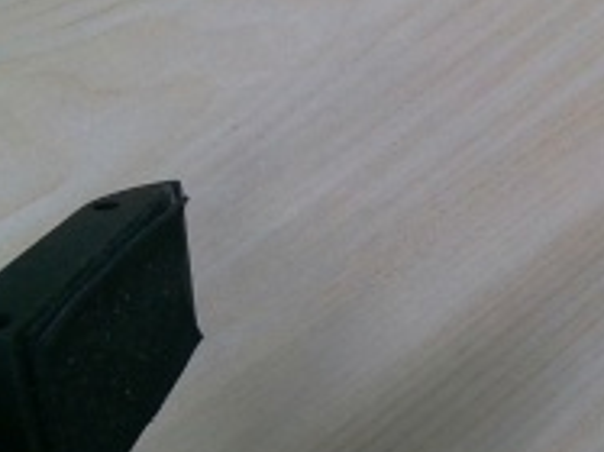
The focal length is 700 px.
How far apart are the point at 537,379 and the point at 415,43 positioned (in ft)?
0.256

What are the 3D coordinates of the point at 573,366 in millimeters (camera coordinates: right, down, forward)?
(53, 28, 131)

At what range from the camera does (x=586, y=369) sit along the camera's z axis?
13.1 cm

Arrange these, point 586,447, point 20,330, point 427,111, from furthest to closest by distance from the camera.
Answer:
1. point 427,111
2. point 586,447
3. point 20,330

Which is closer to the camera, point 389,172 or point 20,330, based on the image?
point 20,330

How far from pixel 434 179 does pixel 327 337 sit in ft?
0.130

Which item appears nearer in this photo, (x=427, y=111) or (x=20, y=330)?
(x=20, y=330)

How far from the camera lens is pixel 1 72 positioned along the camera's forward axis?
154 mm

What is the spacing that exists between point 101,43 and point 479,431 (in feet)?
0.360

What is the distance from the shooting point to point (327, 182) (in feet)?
0.475

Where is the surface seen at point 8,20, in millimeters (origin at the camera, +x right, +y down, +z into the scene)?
(-59, -42, 158)

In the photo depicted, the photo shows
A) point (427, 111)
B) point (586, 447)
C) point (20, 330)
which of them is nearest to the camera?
point (20, 330)

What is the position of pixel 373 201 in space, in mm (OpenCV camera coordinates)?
(15, -5, 143)

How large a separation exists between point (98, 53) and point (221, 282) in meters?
0.056

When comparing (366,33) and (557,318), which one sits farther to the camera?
(366,33)

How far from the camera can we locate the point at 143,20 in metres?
0.158

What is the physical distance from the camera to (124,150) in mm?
148

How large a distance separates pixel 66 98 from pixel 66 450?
0.092m

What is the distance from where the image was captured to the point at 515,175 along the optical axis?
145 mm

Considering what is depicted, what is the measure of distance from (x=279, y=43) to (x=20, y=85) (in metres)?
0.052

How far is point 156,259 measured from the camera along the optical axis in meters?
0.095

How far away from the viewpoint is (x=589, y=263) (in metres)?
0.138

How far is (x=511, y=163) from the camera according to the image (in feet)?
0.478
